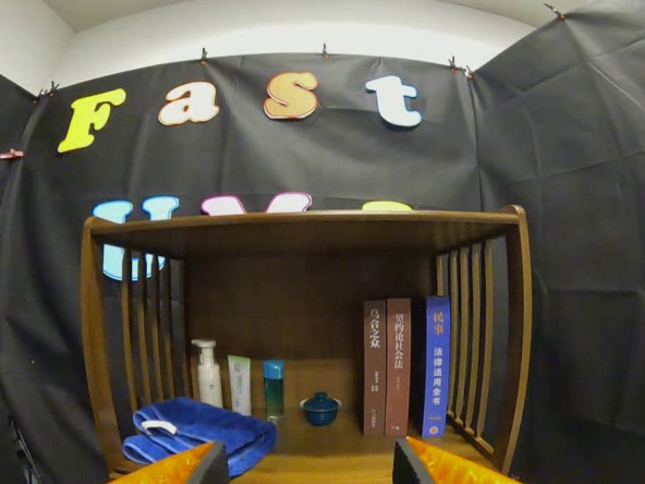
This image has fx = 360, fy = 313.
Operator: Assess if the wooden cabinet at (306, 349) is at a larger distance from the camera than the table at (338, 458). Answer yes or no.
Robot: Yes.
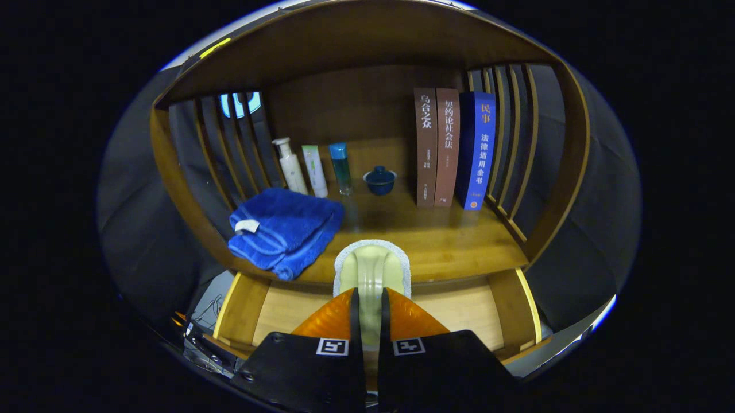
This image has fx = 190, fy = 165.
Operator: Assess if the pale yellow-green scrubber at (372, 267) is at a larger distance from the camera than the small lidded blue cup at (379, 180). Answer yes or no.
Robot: No.
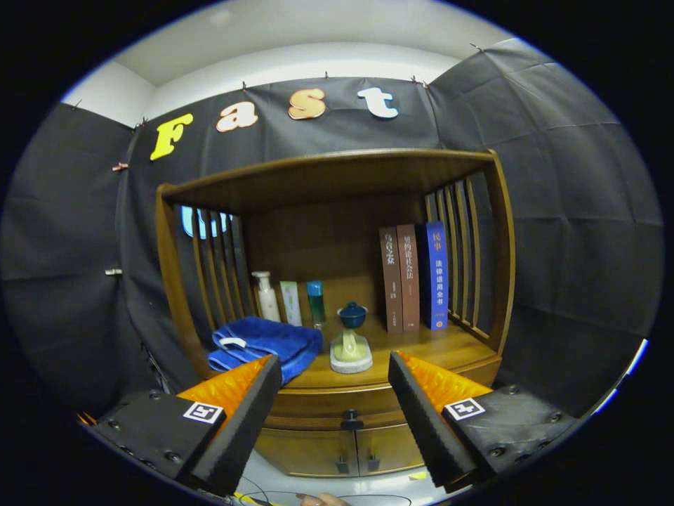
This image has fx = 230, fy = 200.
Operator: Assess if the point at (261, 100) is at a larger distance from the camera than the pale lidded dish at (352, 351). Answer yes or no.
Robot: Yes.
